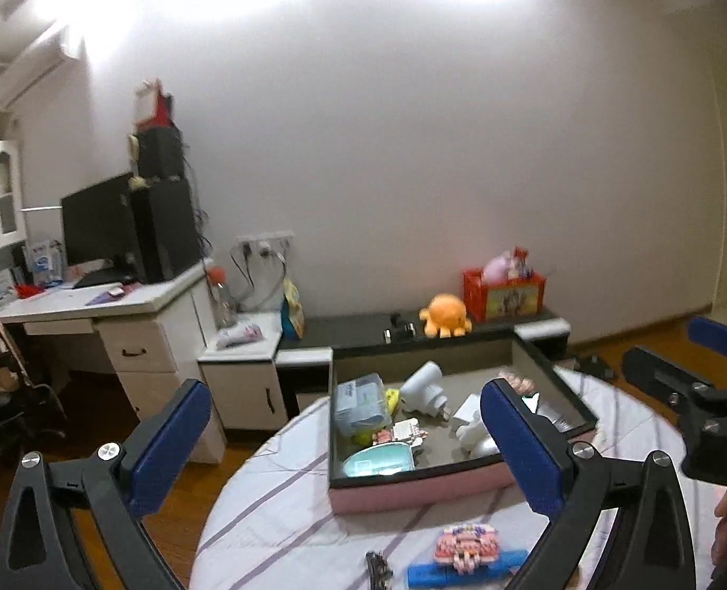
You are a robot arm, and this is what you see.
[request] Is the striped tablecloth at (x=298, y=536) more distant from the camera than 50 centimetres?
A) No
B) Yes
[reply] A) No
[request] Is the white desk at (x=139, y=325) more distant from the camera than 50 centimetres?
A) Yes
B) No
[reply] A) Yes
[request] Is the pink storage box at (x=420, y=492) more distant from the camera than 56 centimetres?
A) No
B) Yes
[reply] A) No
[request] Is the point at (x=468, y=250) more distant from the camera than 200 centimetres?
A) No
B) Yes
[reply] A) No
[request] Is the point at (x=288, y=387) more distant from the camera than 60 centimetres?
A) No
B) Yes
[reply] B) Yes
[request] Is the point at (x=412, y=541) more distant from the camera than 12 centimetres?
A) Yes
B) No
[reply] A) Yes
